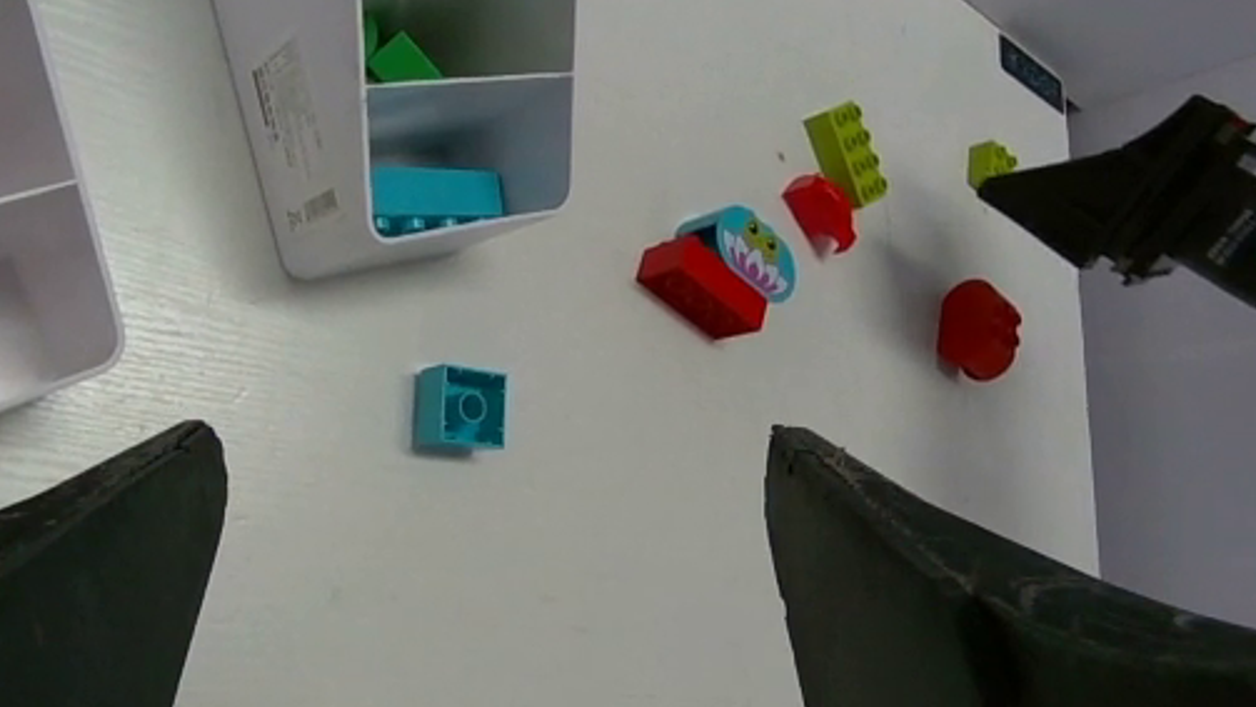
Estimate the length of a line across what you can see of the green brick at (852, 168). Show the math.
True size ≈ 6.1 cm
Edge pixels: (829, 110), (866, 202)
Size in pixels = √((866 - 829)² + (202 - 110)²) = 99 px
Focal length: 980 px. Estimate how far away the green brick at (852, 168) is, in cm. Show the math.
Depth = focal length × true size / size in pixels = 980 × 6.1 / 99 = 60.4 cm
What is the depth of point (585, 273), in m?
0.480
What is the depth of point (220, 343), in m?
0.365
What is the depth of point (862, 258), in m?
0.627
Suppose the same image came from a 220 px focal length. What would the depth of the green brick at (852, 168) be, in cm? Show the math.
Depth = focal length × true size / size in pixels = 220 × 6.1 / 99 = 13.6 cm
